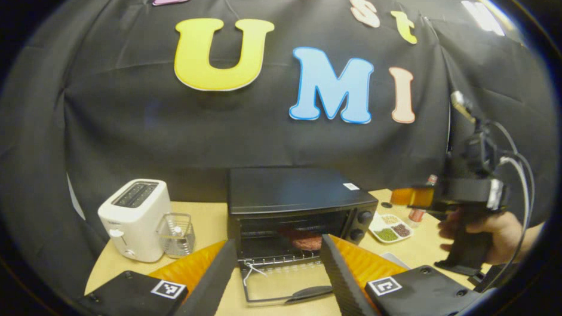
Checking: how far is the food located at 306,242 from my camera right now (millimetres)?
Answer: 409 mm
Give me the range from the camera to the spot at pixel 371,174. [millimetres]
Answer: 846 mm
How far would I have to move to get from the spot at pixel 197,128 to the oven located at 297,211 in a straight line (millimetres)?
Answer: 455 mm
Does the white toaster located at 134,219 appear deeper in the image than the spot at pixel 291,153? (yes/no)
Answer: No
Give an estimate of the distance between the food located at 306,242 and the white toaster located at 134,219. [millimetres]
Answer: 394 mm
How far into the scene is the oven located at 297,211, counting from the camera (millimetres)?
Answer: 365 mm
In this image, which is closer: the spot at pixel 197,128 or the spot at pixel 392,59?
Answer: The spot at pixel 197,128
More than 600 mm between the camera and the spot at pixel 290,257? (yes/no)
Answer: No
